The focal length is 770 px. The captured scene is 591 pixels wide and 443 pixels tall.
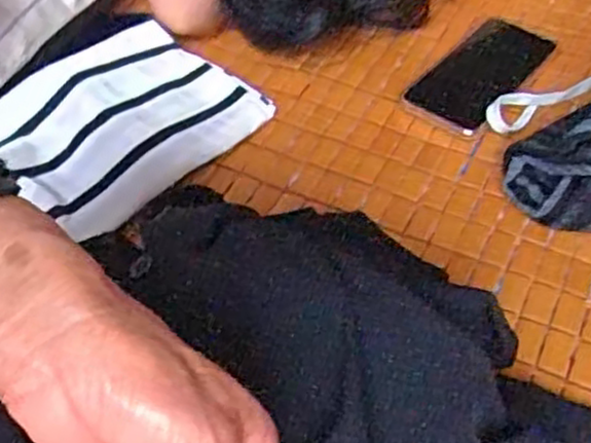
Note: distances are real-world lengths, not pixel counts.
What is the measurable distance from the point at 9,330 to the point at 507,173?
1.437 ft

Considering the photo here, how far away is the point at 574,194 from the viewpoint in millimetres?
567

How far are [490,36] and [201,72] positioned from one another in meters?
0.286

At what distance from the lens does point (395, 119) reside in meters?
0.671

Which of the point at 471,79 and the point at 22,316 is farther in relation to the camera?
the point at 471,79

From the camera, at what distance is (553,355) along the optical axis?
0.513 metres

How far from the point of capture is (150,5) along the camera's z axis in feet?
2.449

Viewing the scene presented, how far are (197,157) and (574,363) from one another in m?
0.318

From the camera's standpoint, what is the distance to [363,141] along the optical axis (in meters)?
0.659

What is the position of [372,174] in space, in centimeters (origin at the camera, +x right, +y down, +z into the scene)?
(6.4, -3.9, 63.4)

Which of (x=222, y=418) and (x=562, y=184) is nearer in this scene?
(x=222, y=418)

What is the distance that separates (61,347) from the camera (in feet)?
0.823

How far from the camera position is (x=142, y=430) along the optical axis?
248 mm

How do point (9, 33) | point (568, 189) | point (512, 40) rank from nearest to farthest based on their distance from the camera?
point (568, 189), point (9, 33), point (512, 40)

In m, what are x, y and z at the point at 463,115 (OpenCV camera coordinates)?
(0.145, -0.092, 0.662)

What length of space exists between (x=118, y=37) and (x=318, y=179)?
0.224 m

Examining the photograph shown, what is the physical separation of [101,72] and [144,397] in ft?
1.453

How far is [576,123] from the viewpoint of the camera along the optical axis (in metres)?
0.564

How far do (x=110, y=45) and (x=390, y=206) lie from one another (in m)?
0.287

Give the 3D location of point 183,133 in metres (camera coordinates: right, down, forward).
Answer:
(-0.089, -0.071, 0.612)

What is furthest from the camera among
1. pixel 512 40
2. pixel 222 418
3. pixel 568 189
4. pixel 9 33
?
pixel 512 40

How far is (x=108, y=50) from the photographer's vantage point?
67.9cm

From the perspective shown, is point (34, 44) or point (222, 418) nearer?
point (222, 418)
